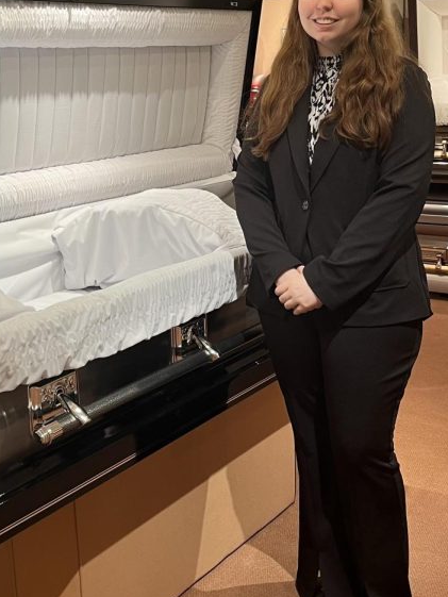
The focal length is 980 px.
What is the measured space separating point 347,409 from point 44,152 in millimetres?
1110

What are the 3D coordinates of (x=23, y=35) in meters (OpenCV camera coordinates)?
(-0.47, -0.62, 2.26)

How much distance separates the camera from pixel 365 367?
2026mm

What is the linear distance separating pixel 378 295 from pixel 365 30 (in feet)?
1.78

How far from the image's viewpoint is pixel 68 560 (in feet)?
6.84

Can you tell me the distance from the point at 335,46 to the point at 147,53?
2.89 ft

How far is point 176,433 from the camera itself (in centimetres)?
205

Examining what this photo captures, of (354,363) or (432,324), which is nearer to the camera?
(354,363)

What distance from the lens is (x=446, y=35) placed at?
6.91 metres

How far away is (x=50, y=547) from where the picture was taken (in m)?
2.07

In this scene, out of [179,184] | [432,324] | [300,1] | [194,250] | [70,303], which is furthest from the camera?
[432,324]

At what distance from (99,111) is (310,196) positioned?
3.01ft

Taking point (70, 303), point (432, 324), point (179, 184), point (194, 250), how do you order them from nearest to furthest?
point (70, 303), point (194, 250), point (179, 184), point (432, 324)

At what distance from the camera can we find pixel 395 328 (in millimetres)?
2026

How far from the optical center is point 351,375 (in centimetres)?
203

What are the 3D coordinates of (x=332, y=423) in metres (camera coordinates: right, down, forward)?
(0.23, 0.26, 2.09)

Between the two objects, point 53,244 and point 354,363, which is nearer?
point 354,363

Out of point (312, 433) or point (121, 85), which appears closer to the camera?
point (312, 433)

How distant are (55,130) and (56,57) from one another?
20cm

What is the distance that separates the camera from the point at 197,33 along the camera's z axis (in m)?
2.75

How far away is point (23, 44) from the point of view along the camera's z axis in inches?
90.3

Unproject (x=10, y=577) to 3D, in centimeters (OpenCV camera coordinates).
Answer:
(-45, 58, 209)

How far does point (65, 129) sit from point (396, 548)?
1.36m
